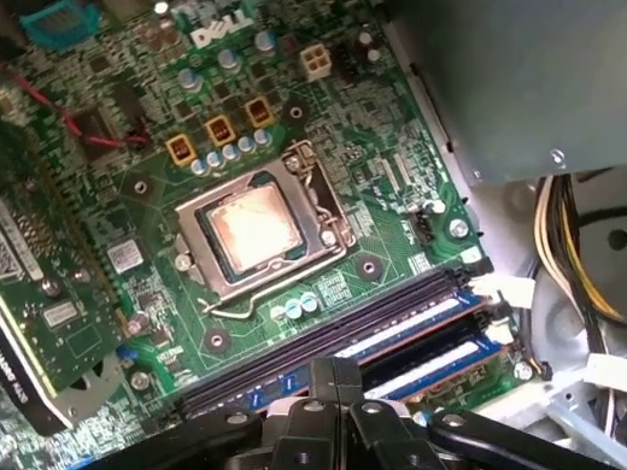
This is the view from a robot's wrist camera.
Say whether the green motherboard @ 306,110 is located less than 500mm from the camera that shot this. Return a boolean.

True

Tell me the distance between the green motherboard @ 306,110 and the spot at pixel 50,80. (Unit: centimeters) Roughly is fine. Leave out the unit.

11

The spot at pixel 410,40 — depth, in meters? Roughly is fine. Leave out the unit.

0.21

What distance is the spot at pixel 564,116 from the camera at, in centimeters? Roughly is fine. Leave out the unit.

14

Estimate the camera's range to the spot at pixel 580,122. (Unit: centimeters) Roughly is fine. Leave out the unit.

13

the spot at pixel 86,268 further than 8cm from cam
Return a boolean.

True

